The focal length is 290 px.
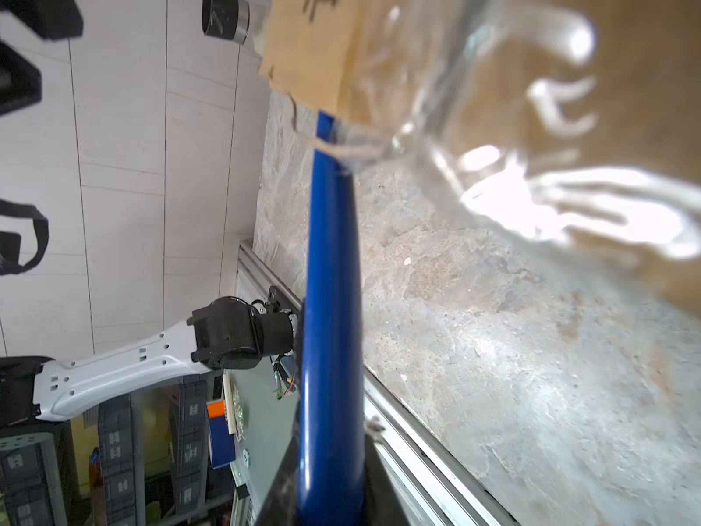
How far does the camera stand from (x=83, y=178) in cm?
49.3

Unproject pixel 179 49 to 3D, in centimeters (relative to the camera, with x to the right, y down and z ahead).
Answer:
(-30.4, -35.2, 52.3)

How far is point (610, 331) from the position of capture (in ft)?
0.60

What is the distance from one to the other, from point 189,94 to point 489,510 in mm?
706

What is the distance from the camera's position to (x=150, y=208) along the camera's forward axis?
568 millimetres

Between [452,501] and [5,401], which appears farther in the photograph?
[5,401]

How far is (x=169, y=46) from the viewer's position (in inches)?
20.18

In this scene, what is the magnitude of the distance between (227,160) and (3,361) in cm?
46.5

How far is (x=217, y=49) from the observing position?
0.55 m

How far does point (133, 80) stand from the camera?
49.7 cm

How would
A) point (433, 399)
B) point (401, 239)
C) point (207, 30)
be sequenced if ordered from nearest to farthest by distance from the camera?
point (433, 399)
point (401, 239)
point (207, 30)

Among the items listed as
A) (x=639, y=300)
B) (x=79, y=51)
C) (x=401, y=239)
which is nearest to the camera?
(x=639, y=300)

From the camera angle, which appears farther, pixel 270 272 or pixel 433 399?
pixel 270 272

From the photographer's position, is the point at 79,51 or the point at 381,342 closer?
the point at 381,342

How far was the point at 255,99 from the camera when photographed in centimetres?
61.7

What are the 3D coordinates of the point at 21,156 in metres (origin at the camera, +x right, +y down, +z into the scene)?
(-0.532, -0.163, 0.442)

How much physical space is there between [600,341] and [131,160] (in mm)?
688

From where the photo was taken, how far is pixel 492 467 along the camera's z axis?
0.23 metres

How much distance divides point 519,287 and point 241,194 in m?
0.59

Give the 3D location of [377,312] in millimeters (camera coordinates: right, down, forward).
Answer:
(29, 54, 333)

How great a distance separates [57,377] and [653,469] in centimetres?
53.6

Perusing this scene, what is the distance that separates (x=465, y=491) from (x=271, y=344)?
284 millimetres

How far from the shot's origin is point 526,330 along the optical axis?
0.22m
